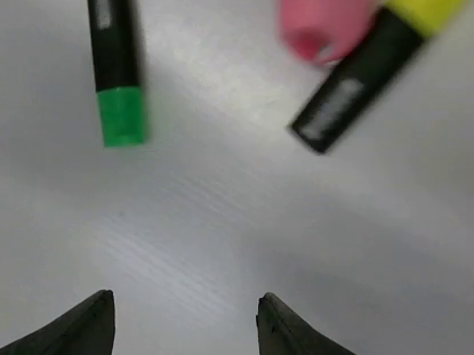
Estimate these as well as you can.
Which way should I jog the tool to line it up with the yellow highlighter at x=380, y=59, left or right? Right.
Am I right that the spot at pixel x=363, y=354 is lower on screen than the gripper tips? Yes.
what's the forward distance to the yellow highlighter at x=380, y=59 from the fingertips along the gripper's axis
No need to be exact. Looks like 12 centimetres.
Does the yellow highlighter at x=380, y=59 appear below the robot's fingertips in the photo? No.
